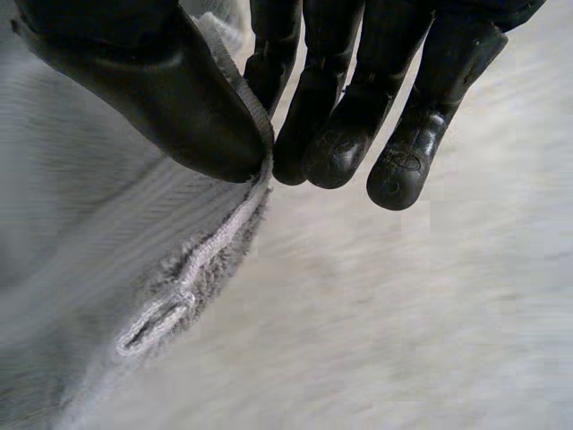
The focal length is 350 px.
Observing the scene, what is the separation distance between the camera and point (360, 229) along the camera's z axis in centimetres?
54.8

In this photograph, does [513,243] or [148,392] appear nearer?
[148,392]

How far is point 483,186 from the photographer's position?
0.58 metres

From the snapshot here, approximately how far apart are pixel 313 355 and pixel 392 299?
0.482 ft

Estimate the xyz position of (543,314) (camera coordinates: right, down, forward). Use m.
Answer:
(0.418, 0.166, 0.563)

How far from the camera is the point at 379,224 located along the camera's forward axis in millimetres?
553

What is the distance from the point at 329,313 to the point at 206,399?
0.680 feet

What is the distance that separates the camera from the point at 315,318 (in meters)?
0.52

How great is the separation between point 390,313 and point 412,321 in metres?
0.04

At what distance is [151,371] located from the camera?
468 millimetres

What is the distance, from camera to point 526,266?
0.57 metres

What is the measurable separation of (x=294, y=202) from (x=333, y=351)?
228mm

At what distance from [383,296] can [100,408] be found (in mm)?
419

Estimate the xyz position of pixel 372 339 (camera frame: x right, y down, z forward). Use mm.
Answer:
(134, 191, 530)

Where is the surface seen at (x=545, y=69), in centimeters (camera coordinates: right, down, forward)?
(44.3, -24.1, 58.9)

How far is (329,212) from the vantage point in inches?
21.43

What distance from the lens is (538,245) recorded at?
0.57 m

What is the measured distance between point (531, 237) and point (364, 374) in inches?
13.94

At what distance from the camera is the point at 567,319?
1.852 ft

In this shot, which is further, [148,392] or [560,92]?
[560,92]
